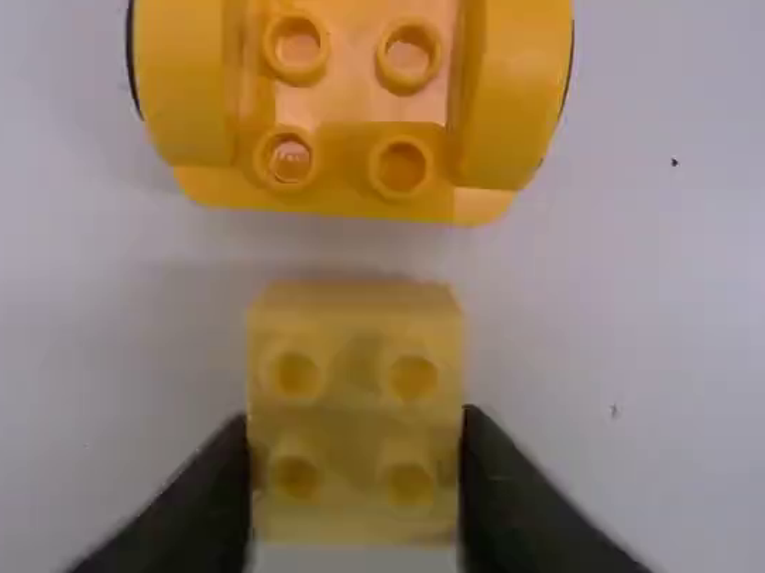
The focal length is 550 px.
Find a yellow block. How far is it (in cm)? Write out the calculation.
Pixel: (353, 362)
Edge pixels: (354, 282), (354, 542)
Apparent size = 542 − 282 = 260 px
True size ≈ 4.0 cm
Distance = focal length × true size ÷ apparent size = 550 × 4.0 ÷ 260 = 8.5 cm
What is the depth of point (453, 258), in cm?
10.2
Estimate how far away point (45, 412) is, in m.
0.10
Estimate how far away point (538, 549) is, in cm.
5.5
